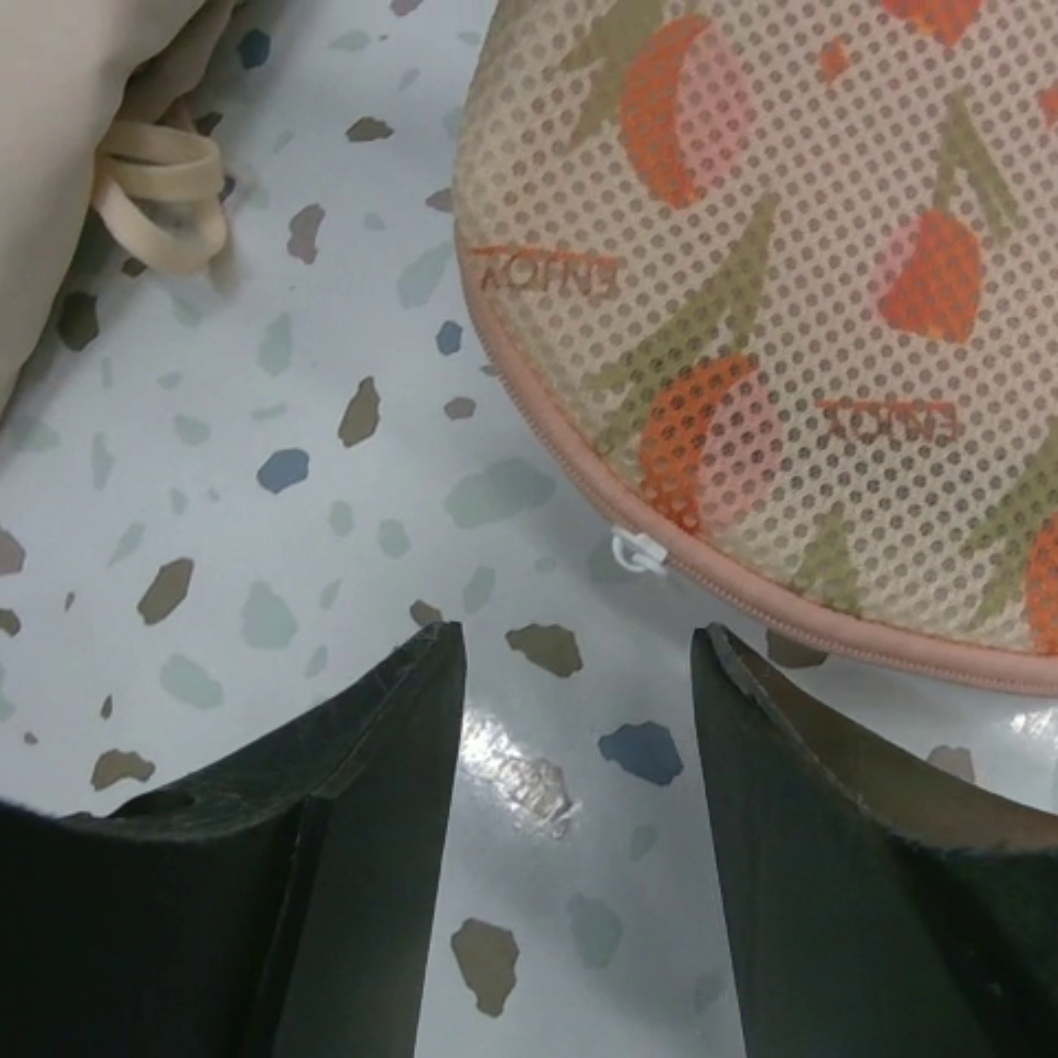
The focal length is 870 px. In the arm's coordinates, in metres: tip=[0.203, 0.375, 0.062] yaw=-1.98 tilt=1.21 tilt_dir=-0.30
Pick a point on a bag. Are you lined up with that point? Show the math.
Bag: pixel (876, 296)
Where the gripper would land if lowered vertically: (636, 686)
Offset right in the picture: about 0.054 m
Offset up in the picture: about 0.047 m
Picture right, in the arm's axes = (cos(yaw), sin(yaw)) = (cos(-1.98), sin(-1.98)) = (-0.398, -0.917)
Picture up, in the arm's axes = (-sin(yaw), cos(yaw)) = (0.917, -0.398)
Move = offset right * picture right + offset up * picture up = 0.054 * (-0.398, -0.917) + 0.047 * (0.917, -0.398) = (0.022, -0.068) m
New position = tip + move = (0.203, 0.375) + (0.022, -0.068) = (0.225, 0.307) m
Length of the move = sqrt(0.022^2 + (-0.068)^2) = 0.071 m
Lined up (within 0.02 m)? 0.071 >= 0.02, so no
